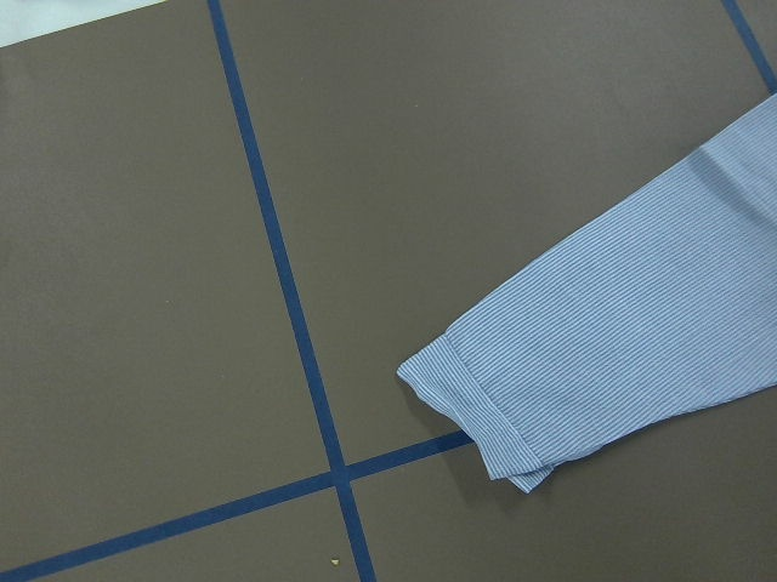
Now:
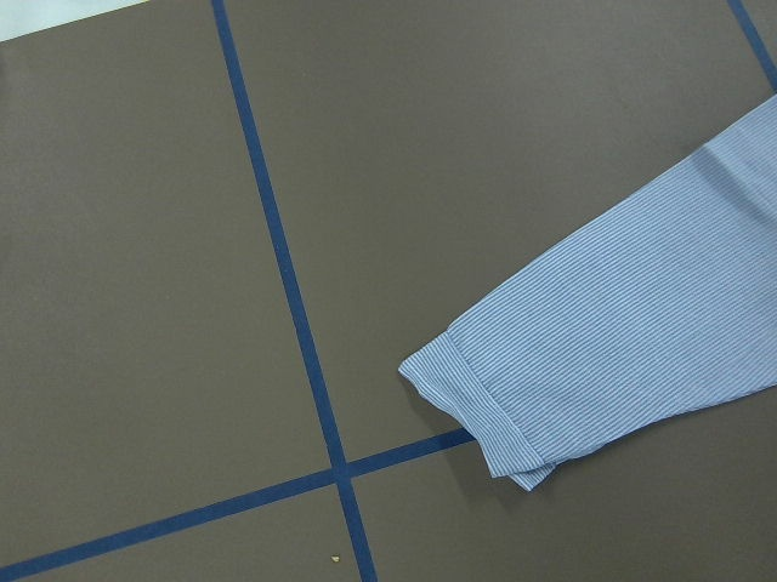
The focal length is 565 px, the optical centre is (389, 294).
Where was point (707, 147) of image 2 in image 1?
[703, 148]
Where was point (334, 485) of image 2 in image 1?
[333, 488]
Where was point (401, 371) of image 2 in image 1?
[399, 374]
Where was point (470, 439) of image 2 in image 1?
[469, 441]
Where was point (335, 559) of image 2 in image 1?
[335, 562]
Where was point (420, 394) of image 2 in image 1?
[418, 397]
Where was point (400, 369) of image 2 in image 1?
[398, 371]
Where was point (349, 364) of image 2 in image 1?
[347, 367]
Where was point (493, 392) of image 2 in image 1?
[491, 394]
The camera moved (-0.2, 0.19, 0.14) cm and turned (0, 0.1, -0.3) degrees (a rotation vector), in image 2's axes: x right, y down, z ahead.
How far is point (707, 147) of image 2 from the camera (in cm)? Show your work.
Same point in image 1: (703, 148)
Lens distortion: small
With the camera's turn undone = (703, 148) rotated by (0, -0.1, 0.3) degrees = (702, 150)
Disparity in x = 702 - 707 = -5 px, too small to triangulate
Estimated depth ≈ 41.7 cm
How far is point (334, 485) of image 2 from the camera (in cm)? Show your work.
Same point in image 1: (333, 488)
Lens distortion: small
With the camera's turn undone = (333, 488) rotated by (0, -0.1, 0.3) degrees = (331, 488)
Disparity in x = 331 - 334 = -3 px, too small to triangulate
Estimated depth ≈ 37.5 cm
